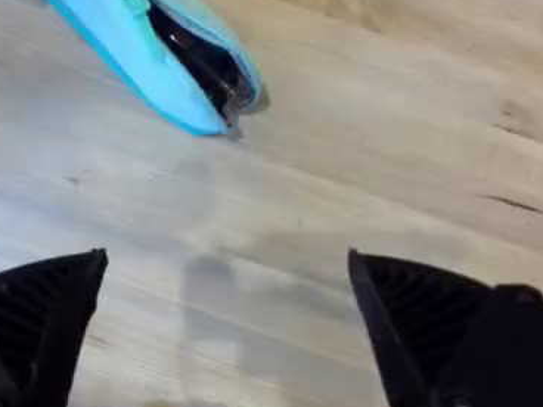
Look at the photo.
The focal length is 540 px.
delta depth point (x=464, y=214) vs the bag at (x=136, y=31) in cm? 10.7
What is the distance between the camera and point (x=25, y=167) in cm? 46.4
Distance of point (x=391, y=131) from the lens in cm? 48.8
From the camera's point of view, is point (x=334, y=75) more than 37 cm away? Yes.
What's the spatial distance between the bag at (x=136, y=31) and point (x=31, y=223) in cm? 19.9
